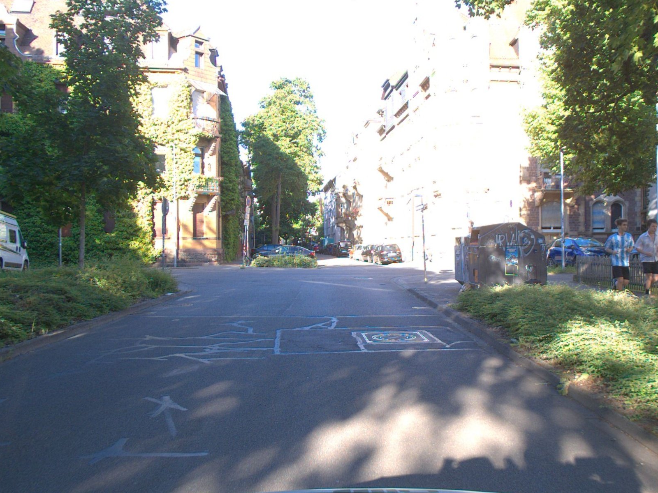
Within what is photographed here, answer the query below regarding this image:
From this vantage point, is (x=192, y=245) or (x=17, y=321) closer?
(x=17, y=321)

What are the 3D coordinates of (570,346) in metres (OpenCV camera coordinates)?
(2.82, 1.11, 7.68)

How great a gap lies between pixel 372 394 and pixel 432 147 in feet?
131

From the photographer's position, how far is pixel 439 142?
43.9m

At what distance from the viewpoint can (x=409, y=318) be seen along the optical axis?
13.4m

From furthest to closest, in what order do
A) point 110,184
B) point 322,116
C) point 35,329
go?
point 322,116
point 110,184
point 35,329

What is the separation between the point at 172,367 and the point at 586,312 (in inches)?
223

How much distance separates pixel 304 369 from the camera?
818cm

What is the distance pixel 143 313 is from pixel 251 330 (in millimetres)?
4325

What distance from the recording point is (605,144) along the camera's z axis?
35.8 feet

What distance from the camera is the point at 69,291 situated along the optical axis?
12.6 meters

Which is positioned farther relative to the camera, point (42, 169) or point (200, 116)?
point (200, 116)

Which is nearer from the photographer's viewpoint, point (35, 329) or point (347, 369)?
point (347, 369)

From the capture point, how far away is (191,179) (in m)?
40.8

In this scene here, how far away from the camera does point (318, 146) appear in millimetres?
63945

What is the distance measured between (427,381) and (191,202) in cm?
3493

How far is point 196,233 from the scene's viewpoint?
41785mm

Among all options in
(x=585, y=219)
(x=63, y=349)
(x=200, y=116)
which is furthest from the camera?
(x=585, y=219)

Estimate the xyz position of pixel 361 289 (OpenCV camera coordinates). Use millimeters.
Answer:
(1052, 1304, 21250)

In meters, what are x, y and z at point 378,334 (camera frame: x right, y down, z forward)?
(0.83, 1.42, 11.20)

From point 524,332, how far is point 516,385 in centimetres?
267

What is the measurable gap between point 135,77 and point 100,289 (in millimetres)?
4806

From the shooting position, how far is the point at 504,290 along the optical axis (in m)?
13.1
